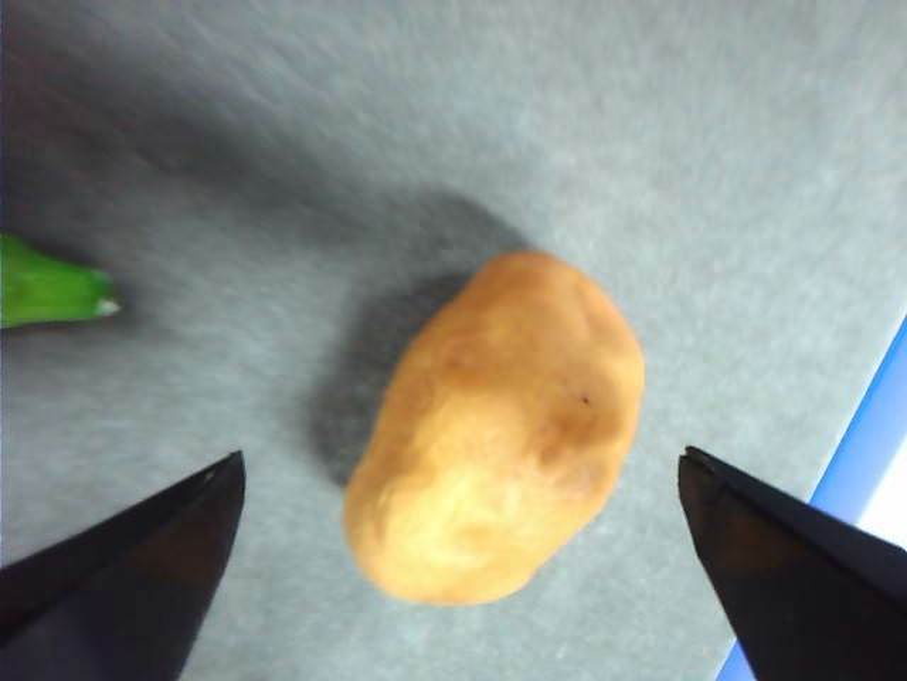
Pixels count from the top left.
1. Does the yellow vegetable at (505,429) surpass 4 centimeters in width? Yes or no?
Yes.
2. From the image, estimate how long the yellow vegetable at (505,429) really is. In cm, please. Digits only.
8.9
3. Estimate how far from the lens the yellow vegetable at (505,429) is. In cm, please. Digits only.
14.3
